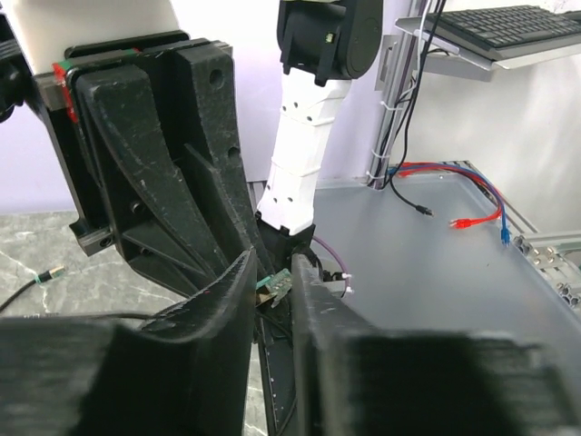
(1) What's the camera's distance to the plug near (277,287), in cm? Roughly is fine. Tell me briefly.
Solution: Measured from the camera, the plug near (277,287) is 14 centimetres away.
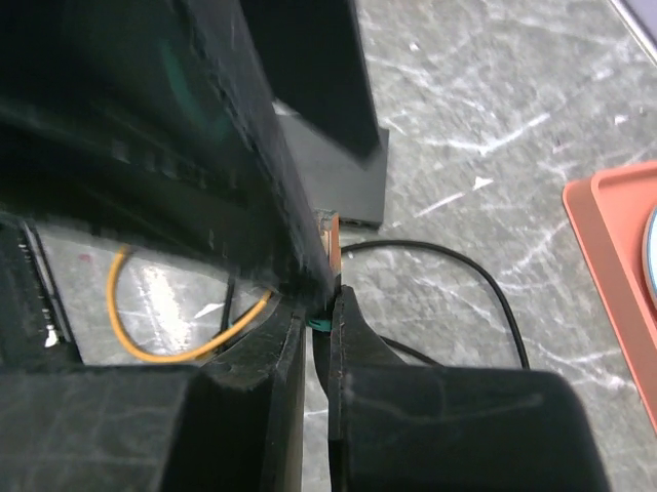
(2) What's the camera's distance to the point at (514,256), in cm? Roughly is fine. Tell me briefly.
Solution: Measured from the camera, the point at (514,256) is 41 centimetres away.
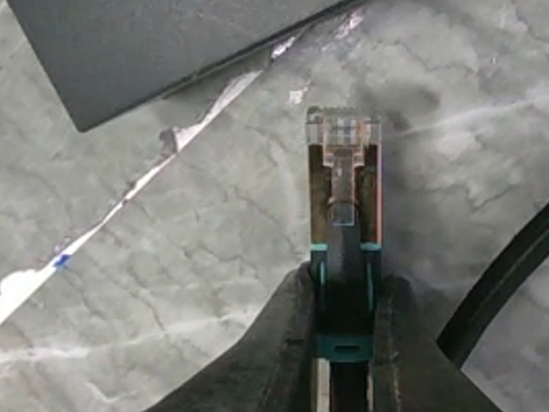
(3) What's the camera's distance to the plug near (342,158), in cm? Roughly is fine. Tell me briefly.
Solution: Measured from the camera, the plug near (342,158) is 13 centimetres away.
